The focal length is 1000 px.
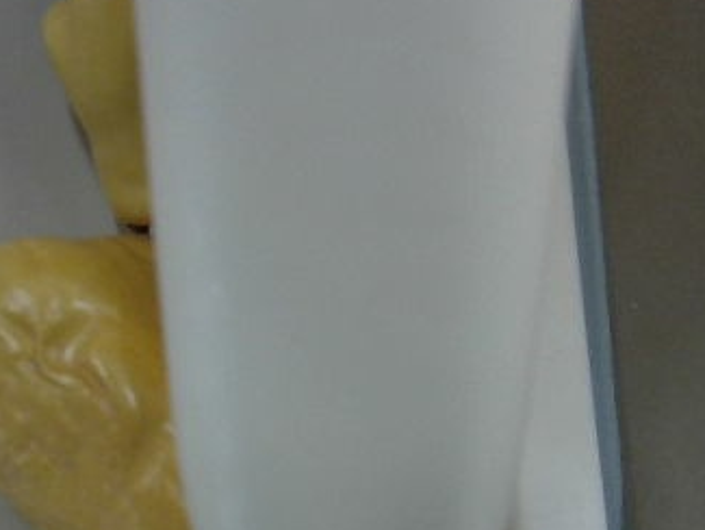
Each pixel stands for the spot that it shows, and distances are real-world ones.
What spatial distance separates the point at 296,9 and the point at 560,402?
115 millimetres

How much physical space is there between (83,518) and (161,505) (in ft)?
0.056

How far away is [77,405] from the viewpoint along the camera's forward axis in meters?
0.176

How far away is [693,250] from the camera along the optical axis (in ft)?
0.641

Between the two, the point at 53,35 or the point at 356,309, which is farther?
the point at 53,35

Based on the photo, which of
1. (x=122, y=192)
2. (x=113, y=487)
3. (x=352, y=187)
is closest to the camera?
(x=352, y=187)

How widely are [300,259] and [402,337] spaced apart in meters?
0.016

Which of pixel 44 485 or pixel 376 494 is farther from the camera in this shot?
pixel 44 485

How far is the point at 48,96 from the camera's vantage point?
0.227m

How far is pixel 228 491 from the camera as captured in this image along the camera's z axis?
12.2 centimetres

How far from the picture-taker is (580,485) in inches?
8.11

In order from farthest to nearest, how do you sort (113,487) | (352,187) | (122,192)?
(122,192) → (113,487) → (352,187)

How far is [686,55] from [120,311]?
111 millimetres

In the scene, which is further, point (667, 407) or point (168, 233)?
point (667, 407)

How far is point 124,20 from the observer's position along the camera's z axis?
18.5 centimetres

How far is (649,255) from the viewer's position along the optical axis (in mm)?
198

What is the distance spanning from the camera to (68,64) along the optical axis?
19.2 cm

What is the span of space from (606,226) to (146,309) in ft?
0.291

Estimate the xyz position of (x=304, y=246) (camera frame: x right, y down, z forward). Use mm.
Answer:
(-6, -2, 118)

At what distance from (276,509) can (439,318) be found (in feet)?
0.101

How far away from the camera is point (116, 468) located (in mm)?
176

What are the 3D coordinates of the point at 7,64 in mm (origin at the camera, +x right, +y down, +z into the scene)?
(-79, -46, 228)

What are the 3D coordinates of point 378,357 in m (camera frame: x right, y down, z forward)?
(0.003, 0.011, 0.122)
